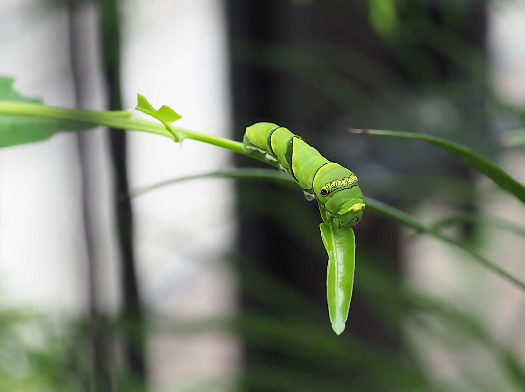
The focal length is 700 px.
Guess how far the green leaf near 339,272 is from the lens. 18.5cm
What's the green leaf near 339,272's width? 0.7cm
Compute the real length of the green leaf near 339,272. 2.8cm
